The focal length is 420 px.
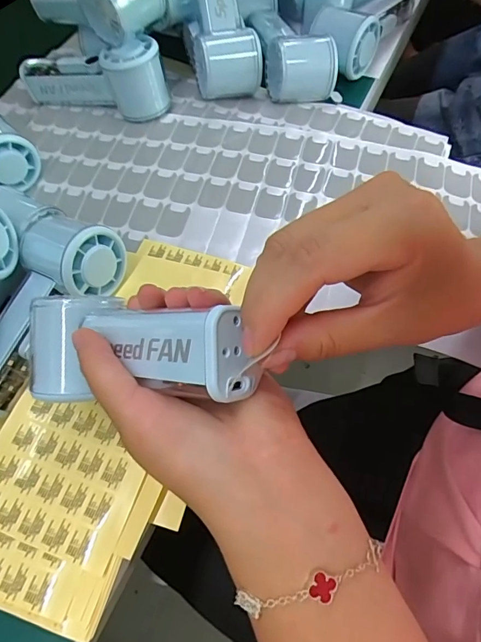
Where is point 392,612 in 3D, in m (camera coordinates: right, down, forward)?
(0.056, 0.108, 0.156)

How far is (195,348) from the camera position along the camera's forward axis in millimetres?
173

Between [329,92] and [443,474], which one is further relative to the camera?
[329,92]

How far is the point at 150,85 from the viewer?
42.4cm

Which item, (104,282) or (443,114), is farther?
(443,114)

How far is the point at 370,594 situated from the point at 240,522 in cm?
5.5

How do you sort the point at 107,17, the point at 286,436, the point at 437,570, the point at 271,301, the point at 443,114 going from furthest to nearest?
1. the point at 443,114
2. the point at 107,17
3. the point at 437,570
4. the point at 286,436
5. the point at 271,301

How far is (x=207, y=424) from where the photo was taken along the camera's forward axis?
17.1 centimetres

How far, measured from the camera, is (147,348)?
193 millimetres

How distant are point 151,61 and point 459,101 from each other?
516 millimetres

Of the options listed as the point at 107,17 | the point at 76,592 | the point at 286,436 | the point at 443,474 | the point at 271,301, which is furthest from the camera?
the point at 107,17

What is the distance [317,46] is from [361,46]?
54 millimetres

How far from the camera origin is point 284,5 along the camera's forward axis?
518 mm

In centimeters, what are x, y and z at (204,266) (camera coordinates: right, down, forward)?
(-2.9, -4.5, 34.2)

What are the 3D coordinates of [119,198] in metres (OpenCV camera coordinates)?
(-0.111, -0.112, 0.387)

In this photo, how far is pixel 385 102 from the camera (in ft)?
2.558

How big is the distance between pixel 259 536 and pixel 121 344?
108 mm

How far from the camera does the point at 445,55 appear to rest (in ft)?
2.610

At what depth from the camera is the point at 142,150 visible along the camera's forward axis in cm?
41.6

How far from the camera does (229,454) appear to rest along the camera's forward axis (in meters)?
0.161

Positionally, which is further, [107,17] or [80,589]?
[107,17]

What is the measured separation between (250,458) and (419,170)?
0.337m

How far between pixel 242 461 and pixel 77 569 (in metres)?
0.156
